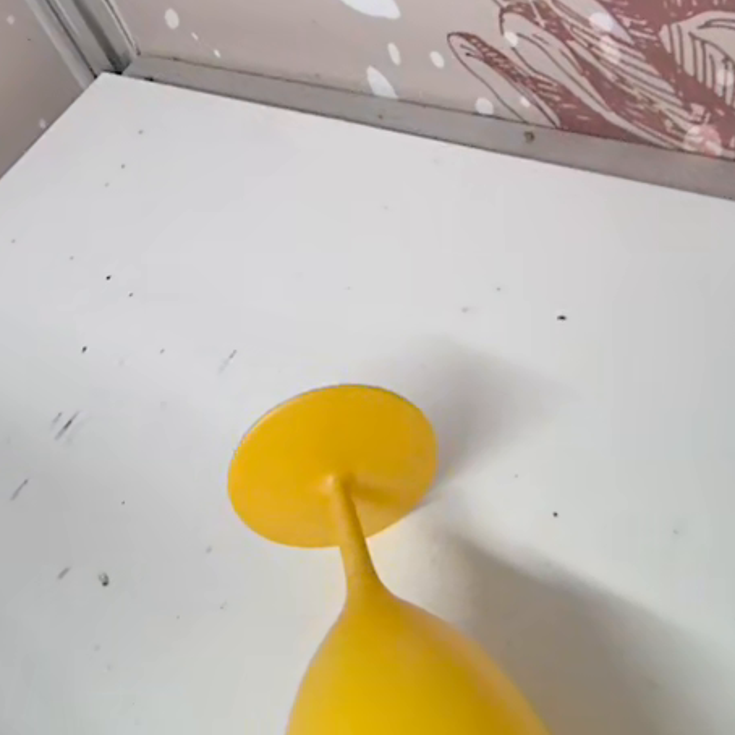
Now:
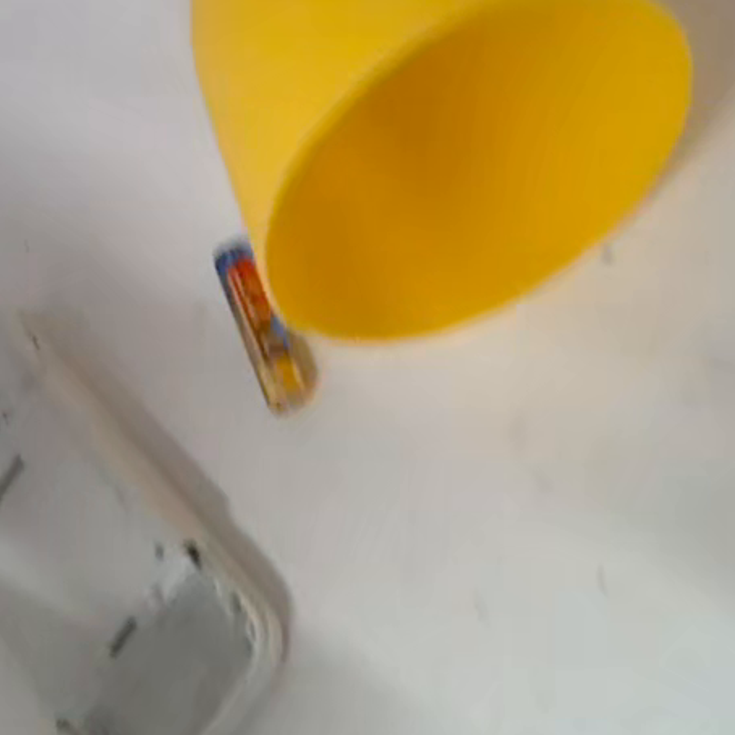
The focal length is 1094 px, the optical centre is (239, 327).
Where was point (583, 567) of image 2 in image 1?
out of view
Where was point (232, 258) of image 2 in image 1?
out of view
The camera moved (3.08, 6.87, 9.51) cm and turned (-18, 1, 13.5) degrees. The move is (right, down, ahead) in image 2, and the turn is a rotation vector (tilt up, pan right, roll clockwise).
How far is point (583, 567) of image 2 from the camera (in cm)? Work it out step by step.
Match in image 1: out of view, so can't triangulate
Estimated depth ≈ 20.8 cm
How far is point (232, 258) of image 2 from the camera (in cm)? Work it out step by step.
Match in image 1: out of view, so can't triangulate
Estimated depth ≈ 26.8 cm
